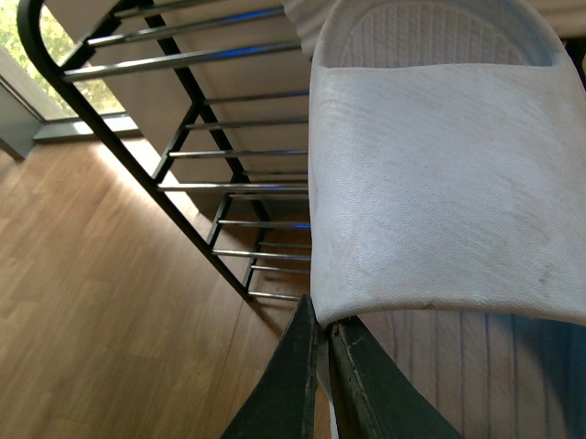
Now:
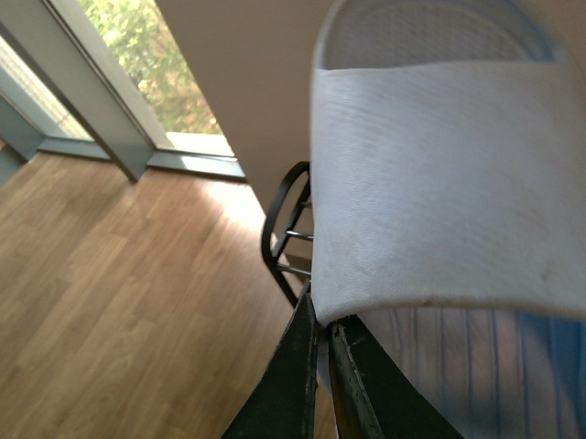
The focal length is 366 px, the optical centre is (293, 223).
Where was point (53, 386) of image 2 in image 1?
out of view
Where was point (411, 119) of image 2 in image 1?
moved
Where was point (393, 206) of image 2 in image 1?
moved
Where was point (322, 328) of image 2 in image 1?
on the gripper
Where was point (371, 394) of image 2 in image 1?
on the gripper
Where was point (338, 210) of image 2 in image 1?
moved
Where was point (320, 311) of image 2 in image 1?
on the gripper
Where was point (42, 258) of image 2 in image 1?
out of view
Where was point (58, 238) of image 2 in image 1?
out of view
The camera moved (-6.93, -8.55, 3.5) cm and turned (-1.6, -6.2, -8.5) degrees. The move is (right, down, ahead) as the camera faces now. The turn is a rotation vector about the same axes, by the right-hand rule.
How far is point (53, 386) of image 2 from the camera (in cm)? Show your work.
Same point in image 1: out of view, so can't triangulate
Estimated depth ≈ 105.8 cm
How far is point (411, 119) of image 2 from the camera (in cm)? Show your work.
Same point in image 1: it moved, so can't triangulate
Estimated depth ≈ 9.2 cm
